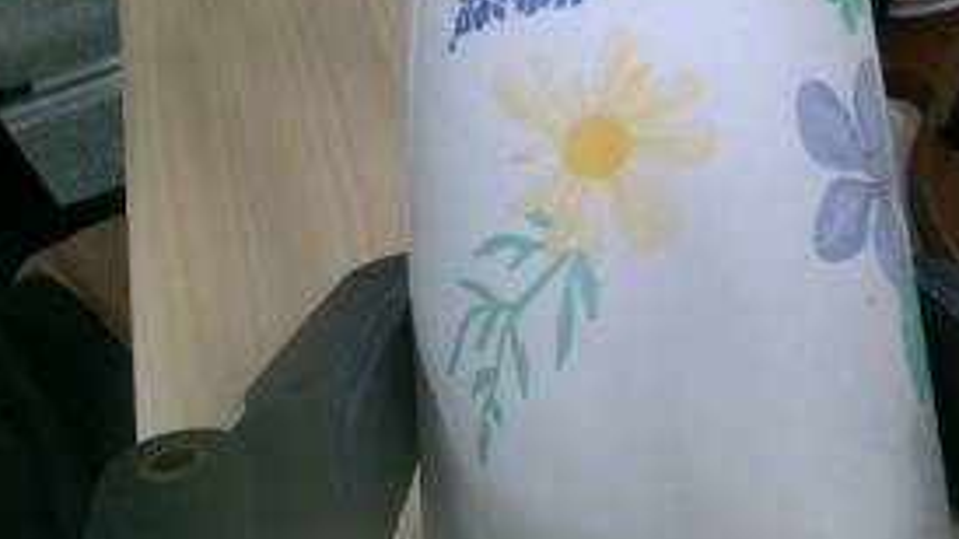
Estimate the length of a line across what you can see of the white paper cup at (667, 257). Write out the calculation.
Physical size ≈ 4.4 cm
Endpoints: (411, 261), (908, 255)
Apparent size = sqrt((908 - 411)^2 + (261 - 255)^2) = 497 px
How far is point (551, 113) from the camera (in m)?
0.06
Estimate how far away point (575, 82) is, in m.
0.06
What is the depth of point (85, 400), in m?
0.25
